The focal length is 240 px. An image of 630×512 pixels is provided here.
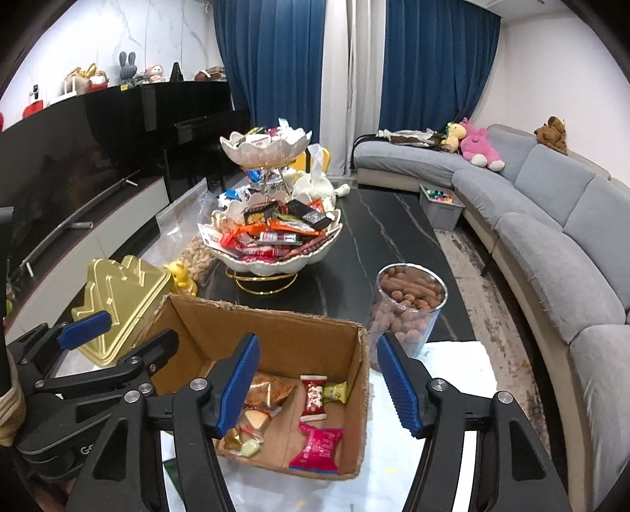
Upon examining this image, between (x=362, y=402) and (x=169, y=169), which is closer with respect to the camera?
(x=362, y=402)

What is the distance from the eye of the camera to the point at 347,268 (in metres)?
0.541

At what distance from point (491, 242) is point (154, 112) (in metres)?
2.310

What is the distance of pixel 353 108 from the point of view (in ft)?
6.330

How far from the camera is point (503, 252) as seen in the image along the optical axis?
3.012 feet

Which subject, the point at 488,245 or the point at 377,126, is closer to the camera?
the point at 488,245

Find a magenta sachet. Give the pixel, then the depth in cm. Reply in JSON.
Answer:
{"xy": [317, 443], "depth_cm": 22.6}

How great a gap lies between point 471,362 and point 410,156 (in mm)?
1599

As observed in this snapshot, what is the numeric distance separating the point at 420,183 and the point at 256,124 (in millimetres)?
1708

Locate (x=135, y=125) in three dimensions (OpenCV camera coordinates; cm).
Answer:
(-124.6, -99.2, 107.0)

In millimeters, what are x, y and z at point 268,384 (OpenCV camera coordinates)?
(-63, 142, 275)

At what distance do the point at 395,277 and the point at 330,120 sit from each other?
7.325 feet

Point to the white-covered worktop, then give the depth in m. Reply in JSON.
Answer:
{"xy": [452, 366], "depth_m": 0.334}

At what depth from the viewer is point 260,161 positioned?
1.395 feet

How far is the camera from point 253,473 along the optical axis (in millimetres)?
219

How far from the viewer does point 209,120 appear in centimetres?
145.9

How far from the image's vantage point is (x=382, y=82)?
178.9 cm

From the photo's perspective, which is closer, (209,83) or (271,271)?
(271,271)

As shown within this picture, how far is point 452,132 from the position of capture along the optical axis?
1.792 metres
